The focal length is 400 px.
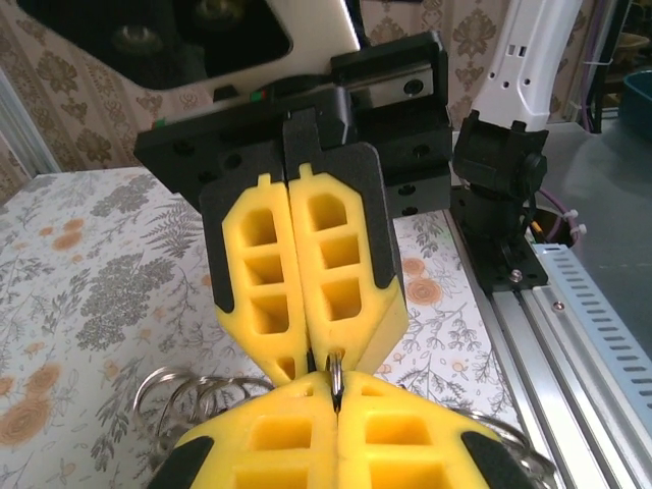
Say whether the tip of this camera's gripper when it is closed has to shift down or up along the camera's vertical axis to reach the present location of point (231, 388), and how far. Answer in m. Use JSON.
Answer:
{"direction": "down", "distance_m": 0.096}

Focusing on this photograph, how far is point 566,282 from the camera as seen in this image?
16.68 inches

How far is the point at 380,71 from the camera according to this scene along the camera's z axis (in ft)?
0.39

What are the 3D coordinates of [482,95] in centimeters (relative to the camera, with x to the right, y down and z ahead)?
(15.0, -14.7, 38.7)

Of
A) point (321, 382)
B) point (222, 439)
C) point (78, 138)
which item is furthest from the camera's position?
point (78, 138)

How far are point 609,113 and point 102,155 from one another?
95.2cm

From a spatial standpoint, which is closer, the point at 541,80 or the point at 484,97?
the point at 541,80

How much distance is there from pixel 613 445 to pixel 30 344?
552 millimetres

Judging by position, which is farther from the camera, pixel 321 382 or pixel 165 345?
pixel 165 345

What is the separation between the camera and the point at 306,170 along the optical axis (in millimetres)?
109

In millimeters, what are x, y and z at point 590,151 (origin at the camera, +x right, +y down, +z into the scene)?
(414, -149, 623)

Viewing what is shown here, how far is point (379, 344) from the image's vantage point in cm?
10.5

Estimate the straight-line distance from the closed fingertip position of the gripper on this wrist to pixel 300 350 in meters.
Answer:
0.01

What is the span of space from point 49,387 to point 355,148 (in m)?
0.42

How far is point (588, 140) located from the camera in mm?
651

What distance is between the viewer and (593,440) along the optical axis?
301mm

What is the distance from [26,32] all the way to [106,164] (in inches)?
9.52

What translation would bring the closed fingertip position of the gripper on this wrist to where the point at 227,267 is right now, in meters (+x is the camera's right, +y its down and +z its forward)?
(-0.030, -0.028, 0.016)

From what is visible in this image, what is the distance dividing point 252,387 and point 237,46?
1.052 feet

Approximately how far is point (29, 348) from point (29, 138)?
50.8cm

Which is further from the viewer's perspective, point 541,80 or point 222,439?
point 541,80

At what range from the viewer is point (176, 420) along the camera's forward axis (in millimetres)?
342

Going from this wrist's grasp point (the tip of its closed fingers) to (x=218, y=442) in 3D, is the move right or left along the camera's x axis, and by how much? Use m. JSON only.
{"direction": "left", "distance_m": 0.019}

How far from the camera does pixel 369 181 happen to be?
10.5 cm

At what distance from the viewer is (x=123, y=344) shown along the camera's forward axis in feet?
1.34

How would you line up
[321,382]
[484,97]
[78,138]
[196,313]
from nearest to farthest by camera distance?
[321,382] → [484,97] → [196,313] → [78,138]

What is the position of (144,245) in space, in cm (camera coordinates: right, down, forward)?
(-25.3, 0.0, 54.0)
